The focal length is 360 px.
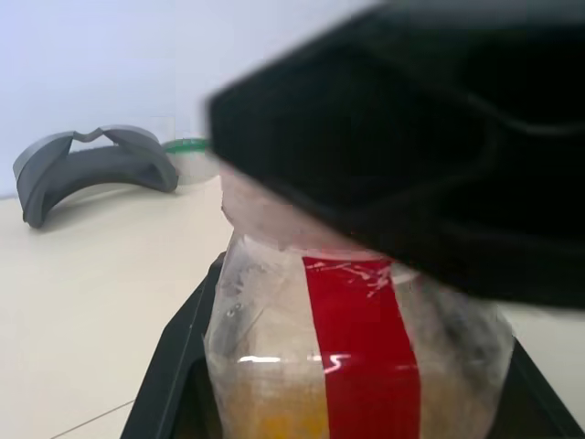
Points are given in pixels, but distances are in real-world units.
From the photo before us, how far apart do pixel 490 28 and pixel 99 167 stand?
46.5 centimetres

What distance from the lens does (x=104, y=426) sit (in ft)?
0.681

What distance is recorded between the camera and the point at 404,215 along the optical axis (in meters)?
0.077

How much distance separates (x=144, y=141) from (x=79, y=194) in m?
0.134

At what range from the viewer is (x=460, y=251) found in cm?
8.4

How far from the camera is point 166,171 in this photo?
0.452 m

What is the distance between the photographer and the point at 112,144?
1.424 ft

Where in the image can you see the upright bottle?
(356,367)

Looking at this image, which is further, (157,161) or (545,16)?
(157,161)

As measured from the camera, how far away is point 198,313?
68 mm

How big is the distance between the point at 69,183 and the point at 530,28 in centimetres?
47.4

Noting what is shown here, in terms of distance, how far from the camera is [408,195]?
2.96 inches

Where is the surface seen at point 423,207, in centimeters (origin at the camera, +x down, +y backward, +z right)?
(-0.3, -7.6, 2.8)

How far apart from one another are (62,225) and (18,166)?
7.5 centimetres

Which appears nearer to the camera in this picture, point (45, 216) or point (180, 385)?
point (180, 385)

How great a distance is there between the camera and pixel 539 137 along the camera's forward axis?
8.0cm

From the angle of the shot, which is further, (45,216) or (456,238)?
(45,216)

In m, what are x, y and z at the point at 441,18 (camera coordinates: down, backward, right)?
(-0.045, -0.080, 0.033)
